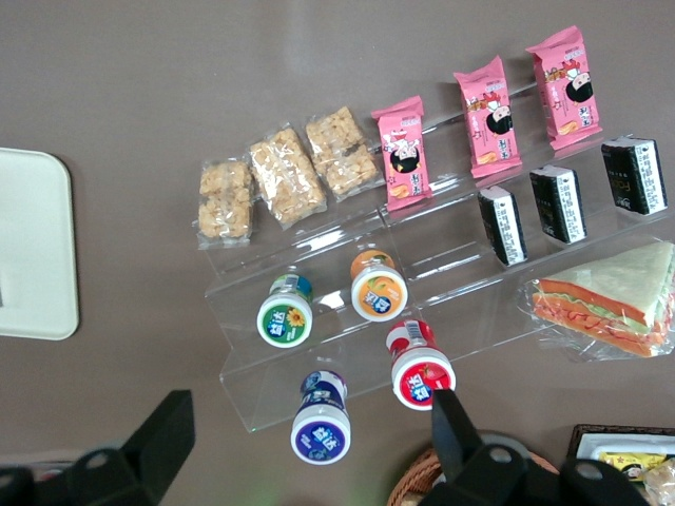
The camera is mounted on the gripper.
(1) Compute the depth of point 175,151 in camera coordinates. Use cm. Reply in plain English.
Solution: Point 175,151 sits 52.8 centimeters from the camera.
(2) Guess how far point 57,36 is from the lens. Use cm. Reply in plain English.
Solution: The camera is separated from point 57,36 by 49.3 centimeters.
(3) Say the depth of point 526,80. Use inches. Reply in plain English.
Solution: The z-distance from the camera to point 526,80 is 19.9 inches.
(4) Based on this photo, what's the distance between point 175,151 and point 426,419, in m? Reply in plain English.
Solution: The actual distance between point 175,151 and point 426,419 is close to 0.536 meters.
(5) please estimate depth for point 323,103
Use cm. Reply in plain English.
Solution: Seen from the camera, point 323,103 lies at a depth of 51.4 centimeters.
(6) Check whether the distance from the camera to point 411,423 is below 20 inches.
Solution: no
